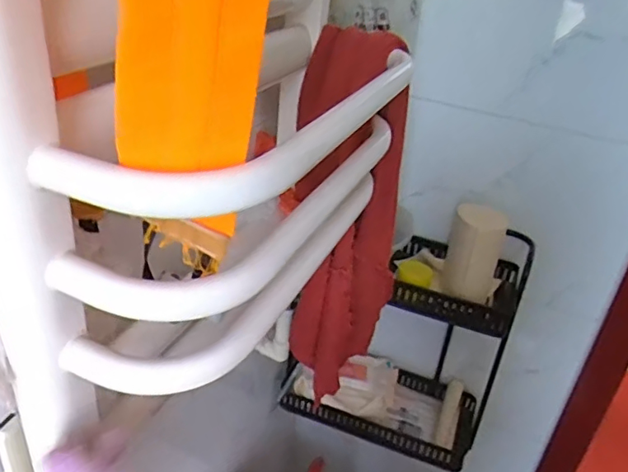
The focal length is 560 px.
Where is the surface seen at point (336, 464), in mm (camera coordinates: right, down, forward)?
(52, 521, 1275)

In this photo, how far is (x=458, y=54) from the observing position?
37.10 inches

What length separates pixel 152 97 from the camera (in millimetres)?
243

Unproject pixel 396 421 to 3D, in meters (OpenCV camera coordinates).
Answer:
(0.147, 0.332, 1.002)

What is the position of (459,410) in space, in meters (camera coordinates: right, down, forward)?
(0.264, 0.316, 1.013)

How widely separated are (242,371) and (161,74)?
839 millimetres

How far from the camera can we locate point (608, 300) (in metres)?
0.904

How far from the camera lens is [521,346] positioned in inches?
39.97

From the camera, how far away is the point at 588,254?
3.044ft

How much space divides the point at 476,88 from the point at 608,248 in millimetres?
338

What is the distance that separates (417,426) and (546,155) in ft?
1.696

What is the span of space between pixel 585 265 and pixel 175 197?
83.4 centimetres

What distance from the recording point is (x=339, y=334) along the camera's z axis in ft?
2.258

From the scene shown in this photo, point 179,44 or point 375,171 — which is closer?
point 179,44

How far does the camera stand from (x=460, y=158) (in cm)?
103.3

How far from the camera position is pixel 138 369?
0.352 m

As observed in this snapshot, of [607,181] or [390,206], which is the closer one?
[390,206]

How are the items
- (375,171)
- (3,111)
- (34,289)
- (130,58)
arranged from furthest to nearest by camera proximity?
(375,171) > (34,289) > (3,111) > (130,58)

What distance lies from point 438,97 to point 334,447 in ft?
2.594

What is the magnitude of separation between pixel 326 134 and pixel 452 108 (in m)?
0.719

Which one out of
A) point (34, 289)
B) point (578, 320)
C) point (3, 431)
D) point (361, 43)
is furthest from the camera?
point (578, 320)

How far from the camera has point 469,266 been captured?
80.8 cm

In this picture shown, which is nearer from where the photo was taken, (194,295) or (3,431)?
(194,295)
